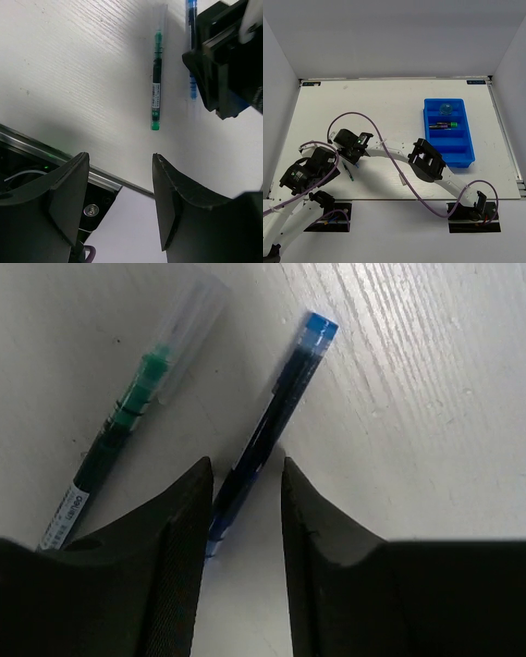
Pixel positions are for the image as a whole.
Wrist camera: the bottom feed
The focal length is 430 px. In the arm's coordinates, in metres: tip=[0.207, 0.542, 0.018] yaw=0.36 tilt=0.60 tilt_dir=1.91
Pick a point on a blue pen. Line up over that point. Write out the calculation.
Blue pen: at (280, 397)
Spot straight below the gripper: (246, 466)
Error right in the image ~ 0.012 m
Error up in the image ~ 0.026 m
Image right, in the arm's axes = (cos(yaw), sin(yaw)) = (cos(0.36), sin(0.36)) = (0.936, 0.352)
Image up, in the arm's axes = (-sin(yaw), cos(yaw)) = (-0.352, 0.936)
Move = error right * image right + error up * image up = 0.012 * (0.936, 0.352) + 0.026 * (-0.352, 0.936) = (0.002, 0.029) m
Target = tip + move = (0.207, 0.542) + (0.002, 0.029) = (0.209, 0.571) m
Distance to move = sqrt(0.002**2 + 0.029**2) = 0.029 m
Lined up before the move (within 0.02 m)? 0.029 >= 0.02, so no
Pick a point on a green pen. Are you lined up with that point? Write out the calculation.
Green pen: at (133, 413)
Spot straight below the gripper: (246, 466)
Error right in the image ~ -0.036 m
Error up in the image ~ 0.021 m
Image right, in the arm's axes = (cos(yaw), sin(yaw)) = (cos(0.36), sin(0.36)) = (0.936, 0.352)
Image up, in the arm's axes = (-sin(yaw), cos(yaw)) = (-0.352, 0.936)
Move = error right * image right + error up * image up = -0.036 * (0.936, 0.352) + 0.021 * (-0.352, 0.936) = (-0.041, 0.007) m
Target = tip + move = (0.207, 0.542) + (-0.041, 0.007) = (0.166, 0.549) m
Distance to move = sqrt((-0.041)**2 + 0.007**2) = 0.042 m
Lined up (within 0.02 m)? 0.042 >= 0.02, so no
